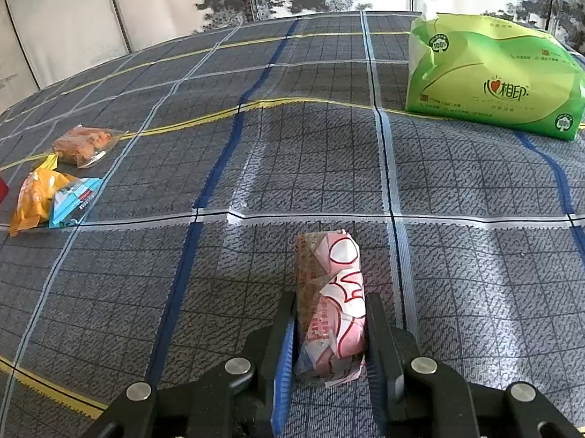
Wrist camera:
Before I do anything, I need to know how wide the pink-and-white packet is. Round it. Answer in a sentence.
=> The pink-and-white packet is roughly 2 cm across.
In terms of distance to the camera, which is greater: the green tissue pack or the pink-and-white packet? Answer in a sentence.
=> Depth comparison of the green tissue pack and the pink-and-white packet: the farther is the green tissue pack.
